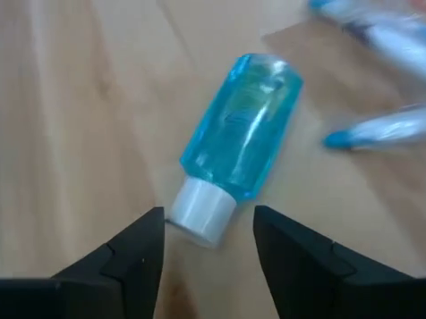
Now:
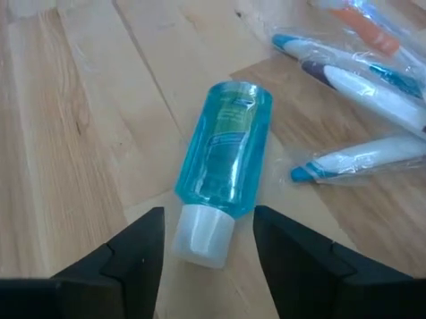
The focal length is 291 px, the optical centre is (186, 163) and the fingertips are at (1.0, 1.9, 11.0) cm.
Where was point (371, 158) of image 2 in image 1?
[414, 126]
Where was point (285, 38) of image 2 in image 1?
[322, 0]
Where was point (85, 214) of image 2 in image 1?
[107, 173]
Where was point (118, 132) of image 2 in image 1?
[142, 93]
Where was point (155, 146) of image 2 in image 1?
[179, 106]
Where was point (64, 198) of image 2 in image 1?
[86, 157]
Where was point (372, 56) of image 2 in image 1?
[421, 18]
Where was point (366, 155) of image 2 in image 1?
[408, 123]
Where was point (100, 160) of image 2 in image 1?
[123, 121]
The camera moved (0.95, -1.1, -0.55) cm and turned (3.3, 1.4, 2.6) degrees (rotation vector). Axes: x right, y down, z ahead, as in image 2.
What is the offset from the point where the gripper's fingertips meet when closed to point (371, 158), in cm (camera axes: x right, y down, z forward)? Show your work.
Match in image 1: (414, 126)
Lens distortion: small
Corrected for the turn = (414, 126) rotated by (-3.3, -1.4, -2.6) degrees = (400, 134)
Disparity in x = 400 − 371 = 29 px
Pixels from centre = 400 − 186 = 214 px
Depth = (focal length × move right − pixels from centre × move ahead) ÷ disparity = (291 × 0.95 − 214 × (-0.55)) ÷ 29 = (276.45 − (-117.7)) ÷ 29 = 394.15 ÷ 29 = 13.6 cm
Right of the camera ≈ 8.8 cm
Down from the camera ≈ -0.2 cm
From the fingertips = (right, down, depth) − fingertips = (8.8, -0.2, 13.6) − (1.0, 1.9, 11.0) = (7.8, -2.1, 2.6) cm
If I closed now, would that point be between the fingertips? no
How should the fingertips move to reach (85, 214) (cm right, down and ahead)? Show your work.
Match in image 1: (107, 173)
Lens distortion: small
Corrected for the turn = (107, 173) rotated by (-3.3, -1.4, -2.6) degrees = (100, 194)
Disparity in y = 194 − 214 = -20 px
Pixels from centre = 194 − 163 = 31 px
Depth = (focal length × move down − pixels from centre × move ahead) ÷ disparity = (291 × (-1.1) − 31 × (-0.55)) ÷ (-20) = (-320.1 − (-17.05)) ÷ (-20) = -303.05 ÷ (-20) = 15.2 cm
Right of the camera = (x − centre x) × depth ÷ focal length = (85 − 186) × 15.2 ÷ 291 = -5.3 cm
Down from the camera = (y − centre y) × depth ÷ focal length = (214 − 163) × 15.2 ÷ 291 = 2.7 cm
From the fingertips = (right, down, depth) − fingertips = (-5.3, 2.7, 15.2) − (1.0, 1.9, 11.0) = (-6.3, 0.8, 4.2) cm
If I closed now, would that point be between the fingertips? no
